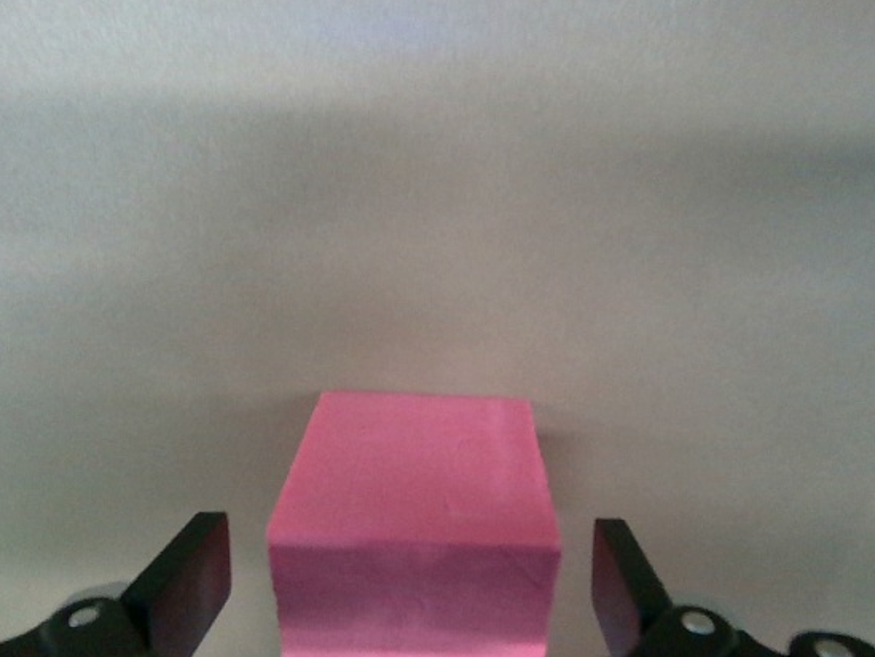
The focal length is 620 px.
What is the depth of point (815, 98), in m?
0.146
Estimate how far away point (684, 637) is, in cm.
10.1
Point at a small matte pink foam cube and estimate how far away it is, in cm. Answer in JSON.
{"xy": [411, 531], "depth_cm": 12.5}
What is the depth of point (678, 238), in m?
0.159
